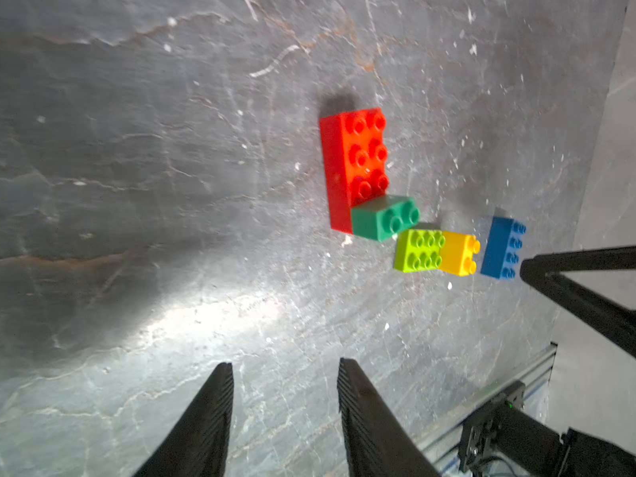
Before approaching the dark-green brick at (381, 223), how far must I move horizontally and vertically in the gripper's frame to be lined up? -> right by 5.0 cm, up by 2.8 cm
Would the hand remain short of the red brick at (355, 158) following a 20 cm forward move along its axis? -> no
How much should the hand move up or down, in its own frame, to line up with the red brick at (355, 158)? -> up by 5.6 cm
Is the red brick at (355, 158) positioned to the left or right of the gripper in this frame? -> right
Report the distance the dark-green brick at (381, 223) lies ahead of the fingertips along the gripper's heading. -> 6.3 cm
